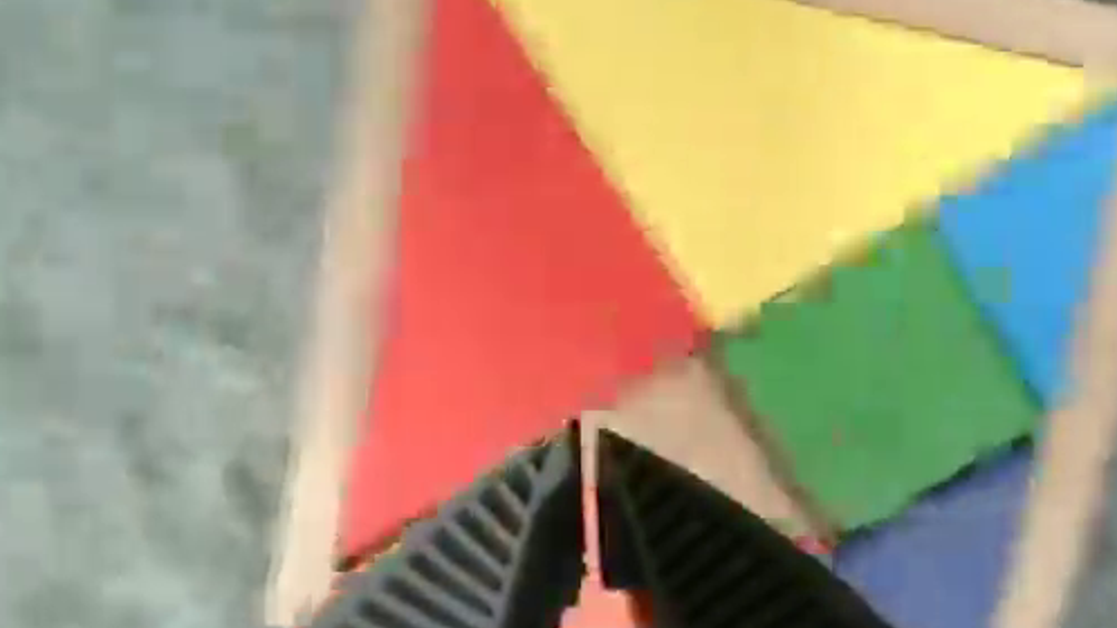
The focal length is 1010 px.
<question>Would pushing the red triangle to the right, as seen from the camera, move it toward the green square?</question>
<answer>yes</answer>
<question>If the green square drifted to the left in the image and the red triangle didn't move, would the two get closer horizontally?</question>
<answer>yes</answer>
